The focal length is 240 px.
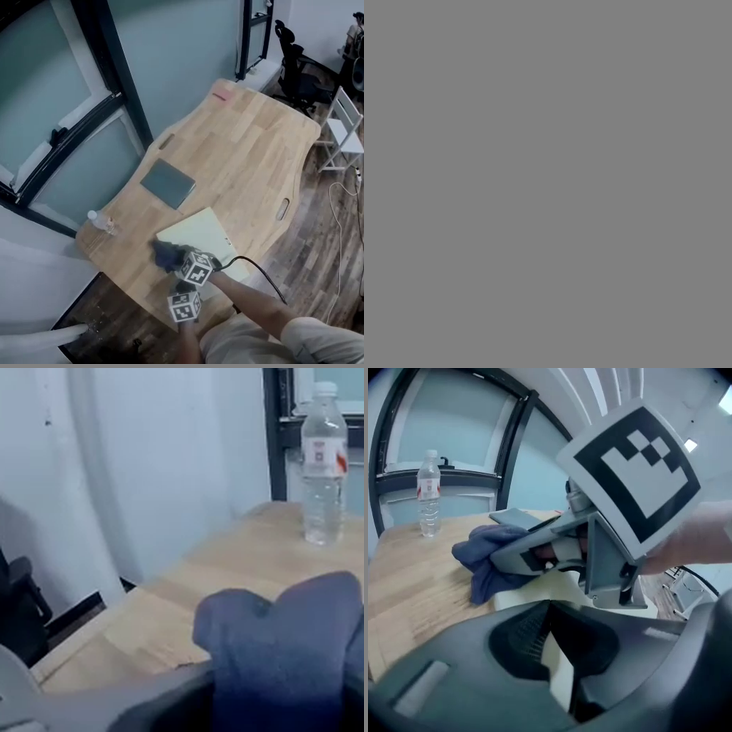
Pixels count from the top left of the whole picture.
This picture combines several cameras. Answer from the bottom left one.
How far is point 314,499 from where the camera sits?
28.7cm

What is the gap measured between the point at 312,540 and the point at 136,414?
83.1cm

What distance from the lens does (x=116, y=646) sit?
0.847ft

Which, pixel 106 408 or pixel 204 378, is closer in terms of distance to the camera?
pixel 204 378

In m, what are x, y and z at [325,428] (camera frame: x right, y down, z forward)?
(0.166, -0.157, 0.238)

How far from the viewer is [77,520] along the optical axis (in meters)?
1.074

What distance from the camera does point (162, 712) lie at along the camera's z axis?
0.072 metres

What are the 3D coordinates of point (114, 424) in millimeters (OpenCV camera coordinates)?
(-319, -525, 1014)

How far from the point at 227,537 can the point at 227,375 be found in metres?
0.495

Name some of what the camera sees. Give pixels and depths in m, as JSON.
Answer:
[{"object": "cloth", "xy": [282, 644], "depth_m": 0.079}]

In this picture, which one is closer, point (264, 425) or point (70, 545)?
point (264, 425)

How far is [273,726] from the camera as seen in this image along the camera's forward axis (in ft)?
0.249

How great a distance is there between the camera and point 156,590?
32.9cm

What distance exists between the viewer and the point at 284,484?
843mm

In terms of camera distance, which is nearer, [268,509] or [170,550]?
[268,509]

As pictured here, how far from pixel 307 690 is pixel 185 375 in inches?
30.59

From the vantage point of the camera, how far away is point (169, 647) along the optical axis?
0.234m

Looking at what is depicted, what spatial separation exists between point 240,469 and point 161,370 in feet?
1.348
